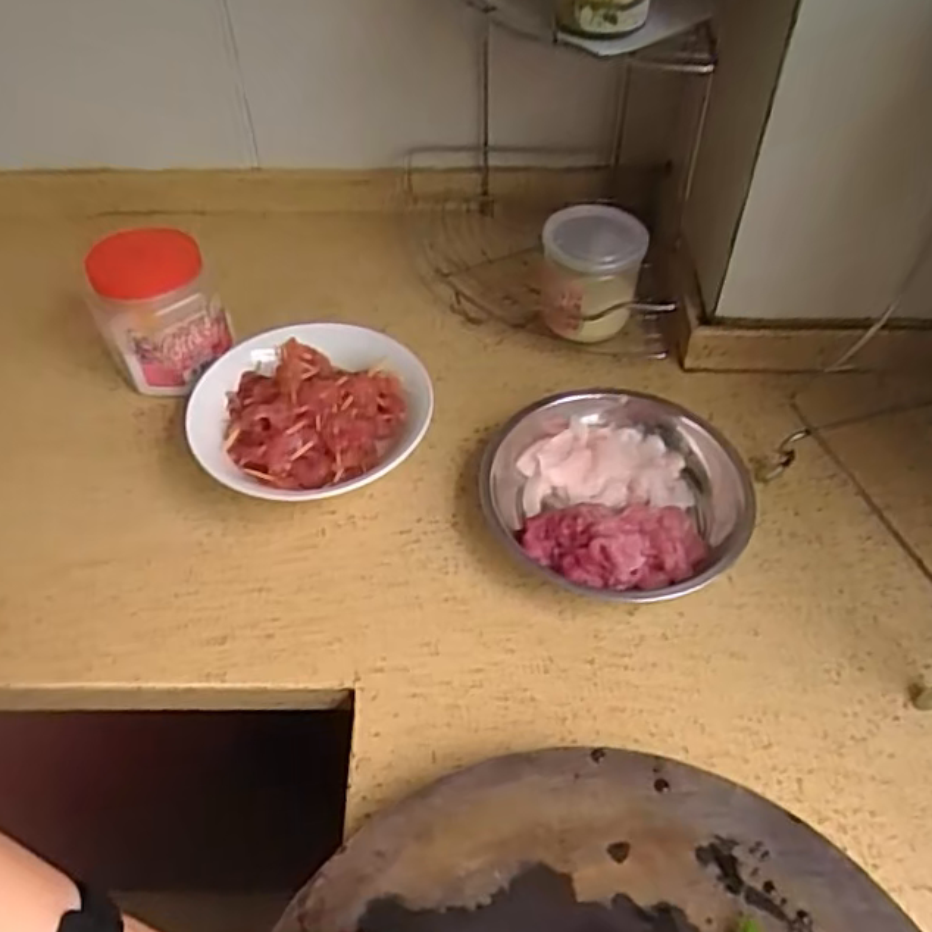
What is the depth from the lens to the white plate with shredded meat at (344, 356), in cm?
65.4
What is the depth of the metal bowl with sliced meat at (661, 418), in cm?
62.4
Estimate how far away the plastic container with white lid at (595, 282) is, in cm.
73.4
